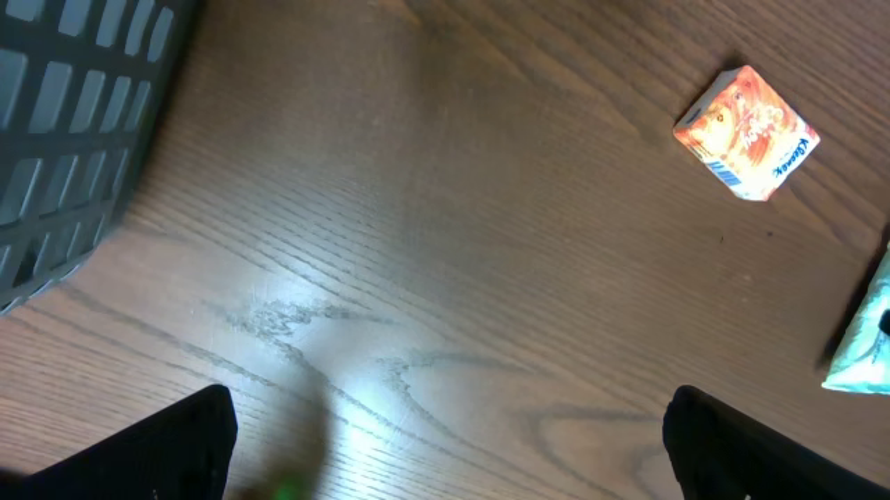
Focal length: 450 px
axial distance tip to the pale green packet: 8 inches
planar end effector move to the orange box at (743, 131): Right: 7 inches; up: 1 inch
the pale green packet lateral position vs fingertips: Right: 13 inches
